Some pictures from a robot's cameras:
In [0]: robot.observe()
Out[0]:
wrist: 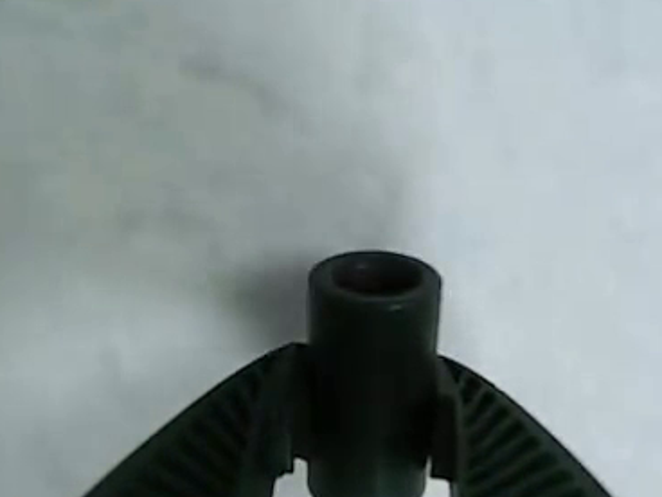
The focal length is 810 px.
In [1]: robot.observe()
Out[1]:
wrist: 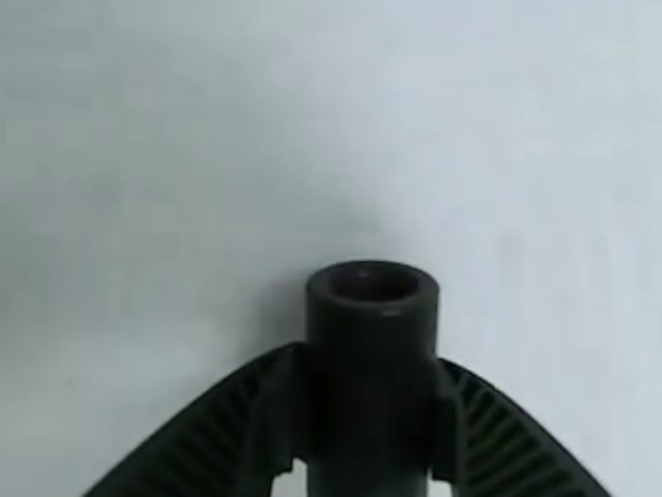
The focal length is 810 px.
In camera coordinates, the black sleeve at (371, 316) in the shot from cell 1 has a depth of 11.0 centimeters.
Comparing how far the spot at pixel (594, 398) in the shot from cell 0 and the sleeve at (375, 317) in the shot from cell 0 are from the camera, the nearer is the sleeve at (375, 317) in the shot from cell 0.
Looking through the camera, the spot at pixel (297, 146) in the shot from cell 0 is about 13.0 centimeters away.
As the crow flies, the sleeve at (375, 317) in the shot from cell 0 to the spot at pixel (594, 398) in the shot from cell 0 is 5.0 centimeters.
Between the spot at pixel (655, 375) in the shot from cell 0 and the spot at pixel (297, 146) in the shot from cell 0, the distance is 7.2 centimeters.
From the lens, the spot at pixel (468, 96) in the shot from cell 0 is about 12.6 centimeters away.
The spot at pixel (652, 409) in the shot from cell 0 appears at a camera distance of 13.7 centimeters.
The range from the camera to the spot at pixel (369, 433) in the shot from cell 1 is 11.7 centimeters.
